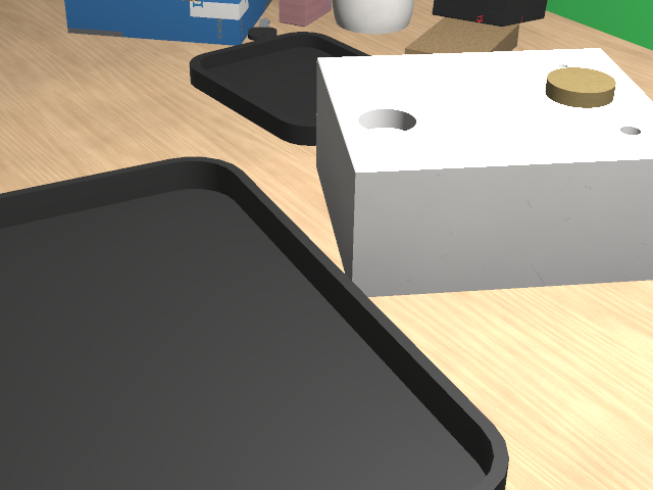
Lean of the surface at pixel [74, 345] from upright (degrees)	90°
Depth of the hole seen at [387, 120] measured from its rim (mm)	9 millimeters
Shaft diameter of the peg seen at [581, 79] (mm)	31 millimeters
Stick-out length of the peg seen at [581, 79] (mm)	7 millimeters
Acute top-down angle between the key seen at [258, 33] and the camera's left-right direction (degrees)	88°
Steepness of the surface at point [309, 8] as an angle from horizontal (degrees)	90°
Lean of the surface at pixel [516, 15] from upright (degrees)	0°
